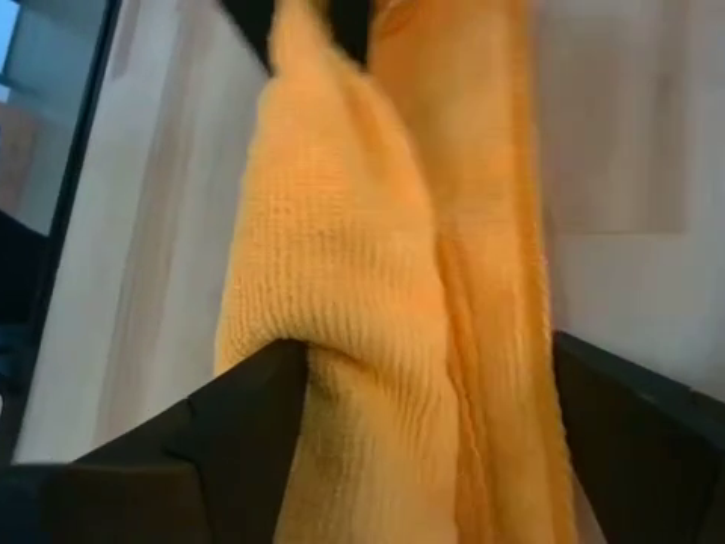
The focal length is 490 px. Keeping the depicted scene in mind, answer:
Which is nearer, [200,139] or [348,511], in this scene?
[348,511]

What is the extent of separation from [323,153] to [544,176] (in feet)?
0.15

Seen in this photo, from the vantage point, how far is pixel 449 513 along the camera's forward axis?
0.10 metres

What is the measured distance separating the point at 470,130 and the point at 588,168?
0.03m

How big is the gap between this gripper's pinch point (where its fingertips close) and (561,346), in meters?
0.03

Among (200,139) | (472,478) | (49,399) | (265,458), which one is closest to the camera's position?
(265,458)

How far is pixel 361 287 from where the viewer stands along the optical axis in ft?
0.32

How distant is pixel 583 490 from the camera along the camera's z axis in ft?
0.29

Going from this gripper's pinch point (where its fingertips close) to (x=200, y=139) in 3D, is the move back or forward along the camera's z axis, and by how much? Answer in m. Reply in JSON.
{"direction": "forward", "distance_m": 0.073}

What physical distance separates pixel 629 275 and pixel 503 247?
2.6 centimetres

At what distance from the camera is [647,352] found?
0.281 feet

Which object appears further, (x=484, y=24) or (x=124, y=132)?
(x=124, y=132)

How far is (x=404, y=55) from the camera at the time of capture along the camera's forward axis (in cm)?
13.3

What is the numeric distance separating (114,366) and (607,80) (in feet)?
0.61

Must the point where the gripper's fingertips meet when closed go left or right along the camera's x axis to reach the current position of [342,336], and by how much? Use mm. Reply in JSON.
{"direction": "left", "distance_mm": 20}

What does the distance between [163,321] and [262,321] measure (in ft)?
0.30

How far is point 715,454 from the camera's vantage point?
5.8 centimetres

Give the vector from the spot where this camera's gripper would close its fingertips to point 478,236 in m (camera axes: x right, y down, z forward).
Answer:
(0.010, -0.026, 0.001)

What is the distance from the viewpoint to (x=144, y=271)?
18.9 cm

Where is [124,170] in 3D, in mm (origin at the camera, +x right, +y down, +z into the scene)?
(-100, -43, 211)

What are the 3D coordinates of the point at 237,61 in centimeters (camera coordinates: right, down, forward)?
(-4.4, -7.5, 17.7)

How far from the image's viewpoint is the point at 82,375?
0.667 feet

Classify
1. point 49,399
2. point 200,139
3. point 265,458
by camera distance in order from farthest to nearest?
point 49,399 > point 200,139 > point 265,458

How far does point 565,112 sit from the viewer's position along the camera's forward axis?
0.10 meters

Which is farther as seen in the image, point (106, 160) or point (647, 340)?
point (106, 160)

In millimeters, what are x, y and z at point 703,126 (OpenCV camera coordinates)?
(63, -27, 86)

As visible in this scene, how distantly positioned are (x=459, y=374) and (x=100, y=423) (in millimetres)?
150
